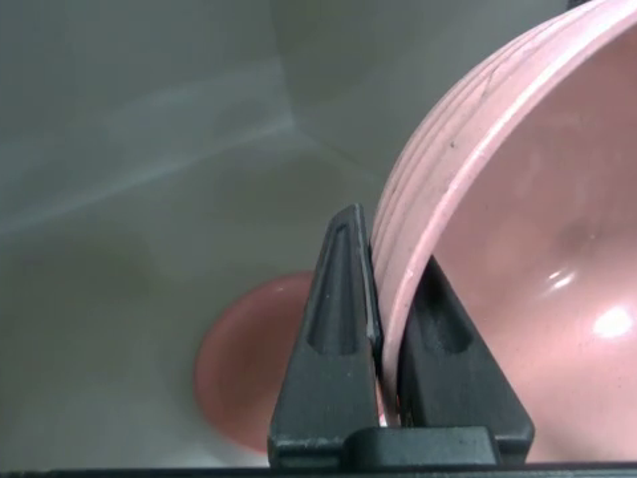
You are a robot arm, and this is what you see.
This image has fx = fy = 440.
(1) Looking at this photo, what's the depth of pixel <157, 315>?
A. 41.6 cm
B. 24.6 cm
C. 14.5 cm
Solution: A
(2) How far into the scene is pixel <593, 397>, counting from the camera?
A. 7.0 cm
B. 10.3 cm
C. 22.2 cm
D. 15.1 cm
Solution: D
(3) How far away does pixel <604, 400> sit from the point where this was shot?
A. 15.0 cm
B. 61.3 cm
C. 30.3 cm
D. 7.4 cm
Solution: A
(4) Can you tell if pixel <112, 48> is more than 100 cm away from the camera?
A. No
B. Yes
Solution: A
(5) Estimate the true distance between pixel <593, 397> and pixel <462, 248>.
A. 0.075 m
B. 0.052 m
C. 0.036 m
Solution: A
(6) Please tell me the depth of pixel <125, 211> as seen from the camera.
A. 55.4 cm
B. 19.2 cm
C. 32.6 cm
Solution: A
